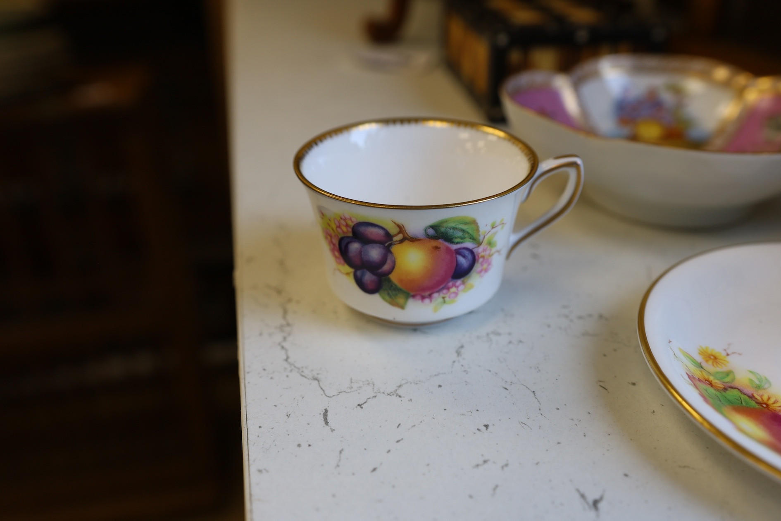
the teacup handle at (562, 200) actual length - 1.7 inches
the teacup handle at (562, 200) depth from viewpoint - 12.5 inches
